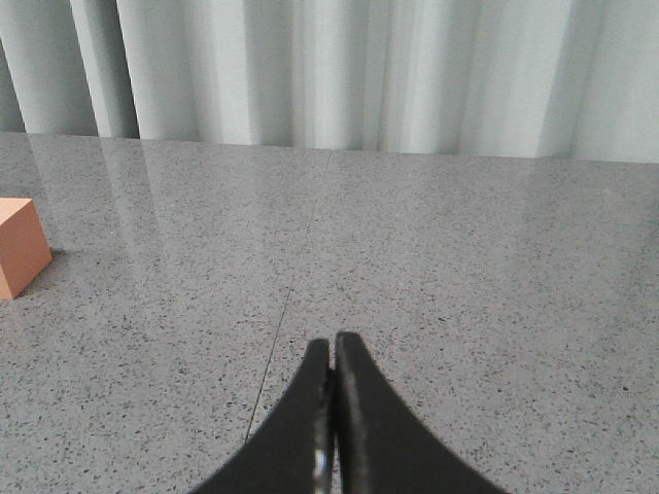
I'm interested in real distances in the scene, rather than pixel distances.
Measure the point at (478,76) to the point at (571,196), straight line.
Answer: Approx. 204 mm
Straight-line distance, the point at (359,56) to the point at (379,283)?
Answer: Approx. 352 mm
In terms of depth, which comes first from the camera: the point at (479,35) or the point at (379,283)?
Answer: The point at (379,283)
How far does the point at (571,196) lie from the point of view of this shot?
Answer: Approx. 586 mm
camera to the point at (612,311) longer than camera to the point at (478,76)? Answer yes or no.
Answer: No
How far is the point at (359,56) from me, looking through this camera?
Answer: Approx. 656 mm
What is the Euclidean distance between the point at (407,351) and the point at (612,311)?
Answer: Approx. 175 mm
